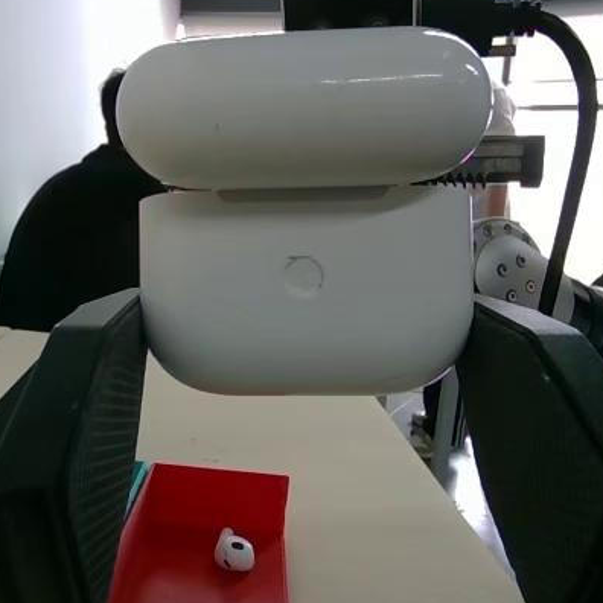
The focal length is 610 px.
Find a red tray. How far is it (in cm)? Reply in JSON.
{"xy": [171, 588], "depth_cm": 28.7}
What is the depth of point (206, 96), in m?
0.077
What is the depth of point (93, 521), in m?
0.068
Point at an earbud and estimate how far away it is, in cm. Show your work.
Position in the image: (235, 551)
Edges: (215, 550), (253, 550)
Apparent span = 253 - 215 = 38 px
Real span ≈ 1.9 cm
Distance = focal length * real span / apparent span = 610 * 1.9 / 38 = 30.5 cm
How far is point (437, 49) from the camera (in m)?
0.077
